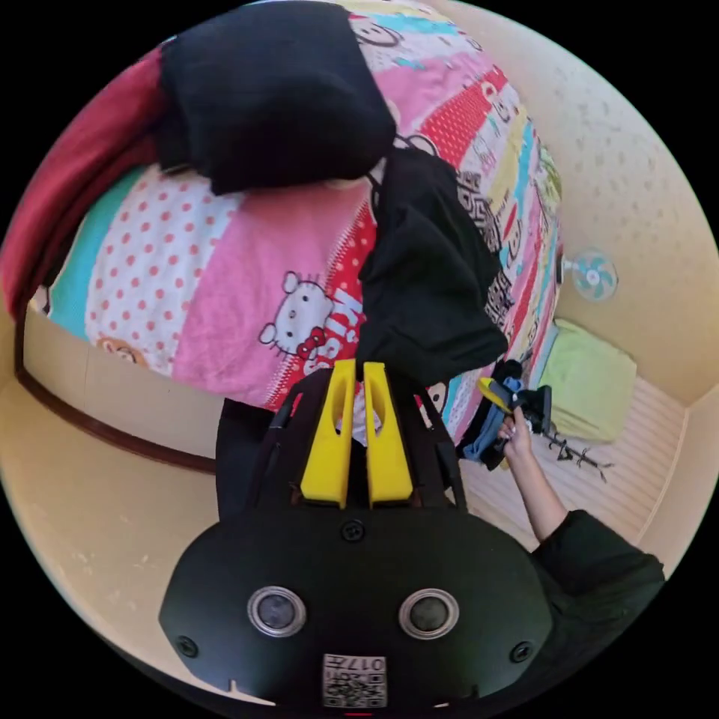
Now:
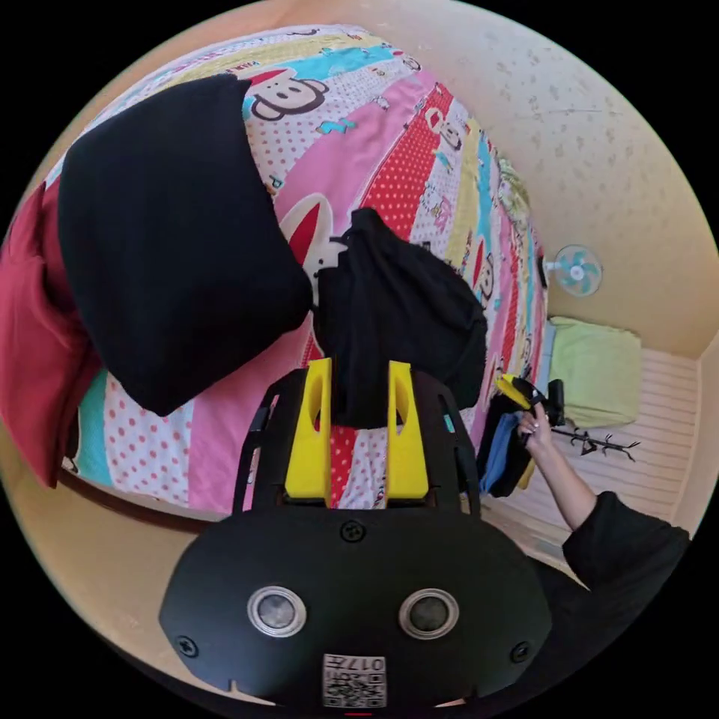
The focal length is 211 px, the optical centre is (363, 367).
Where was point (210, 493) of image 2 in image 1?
[207, 345]
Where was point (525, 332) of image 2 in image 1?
[535, 314]
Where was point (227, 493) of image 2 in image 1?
[231, 350]
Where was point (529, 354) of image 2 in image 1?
[533, 338]
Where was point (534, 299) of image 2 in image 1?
[547, 289]
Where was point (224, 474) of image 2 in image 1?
[235, 318]
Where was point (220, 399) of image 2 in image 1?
[263, 222]
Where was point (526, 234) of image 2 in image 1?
[553, 224]
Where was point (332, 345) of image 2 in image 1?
[389, 212]
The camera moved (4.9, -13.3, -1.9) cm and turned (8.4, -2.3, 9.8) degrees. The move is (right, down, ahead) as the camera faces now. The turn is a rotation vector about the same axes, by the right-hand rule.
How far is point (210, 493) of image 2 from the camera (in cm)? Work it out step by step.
Match in image 1: (207, 345)
Lens distortion: too large to triangulate
Depth by eye ≈ 19.9 cm
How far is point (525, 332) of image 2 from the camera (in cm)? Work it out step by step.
Match in image 1: (535, 314)
Lens distortion: too large to triangulate
Depth by eye ≈ 84.1 cm
